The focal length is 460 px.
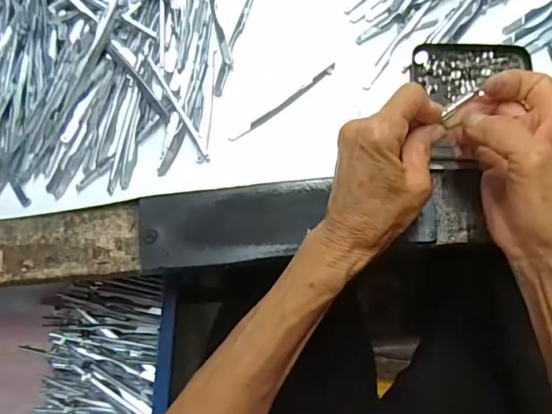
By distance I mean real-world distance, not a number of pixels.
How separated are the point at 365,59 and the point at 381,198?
159mm

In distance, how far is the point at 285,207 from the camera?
34.1cm

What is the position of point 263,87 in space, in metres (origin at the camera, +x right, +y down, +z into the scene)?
(-0.007, -0.098, 0.376)

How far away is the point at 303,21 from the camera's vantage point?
0.39m

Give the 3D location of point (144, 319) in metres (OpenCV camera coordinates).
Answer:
(-0.129, 0.114, 0.490)

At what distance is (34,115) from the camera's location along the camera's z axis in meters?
0.38

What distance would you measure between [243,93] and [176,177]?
0.282ft

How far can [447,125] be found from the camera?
0.29m

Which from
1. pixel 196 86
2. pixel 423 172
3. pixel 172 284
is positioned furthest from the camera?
pixel 172 284

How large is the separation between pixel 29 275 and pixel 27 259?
15mm

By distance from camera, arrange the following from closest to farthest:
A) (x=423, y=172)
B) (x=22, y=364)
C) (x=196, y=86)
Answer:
(x=423, y=172) < (x=196, y=86) < (x=22, y=364)

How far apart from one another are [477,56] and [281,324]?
26.4cm

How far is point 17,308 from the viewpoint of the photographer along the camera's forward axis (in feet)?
1.79

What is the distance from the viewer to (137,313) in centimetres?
48.8

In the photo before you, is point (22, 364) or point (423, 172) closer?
point (423, 172)

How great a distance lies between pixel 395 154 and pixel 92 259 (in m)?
0.23

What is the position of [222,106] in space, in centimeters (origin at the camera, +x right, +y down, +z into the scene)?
(-4.0, -8.1, 37.4)

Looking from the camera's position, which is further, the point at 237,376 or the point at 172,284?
the point at 172,284

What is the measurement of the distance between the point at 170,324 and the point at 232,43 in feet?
0.86

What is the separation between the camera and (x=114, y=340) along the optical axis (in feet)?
1.58

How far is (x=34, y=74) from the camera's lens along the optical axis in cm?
37.8

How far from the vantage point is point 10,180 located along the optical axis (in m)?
0.37
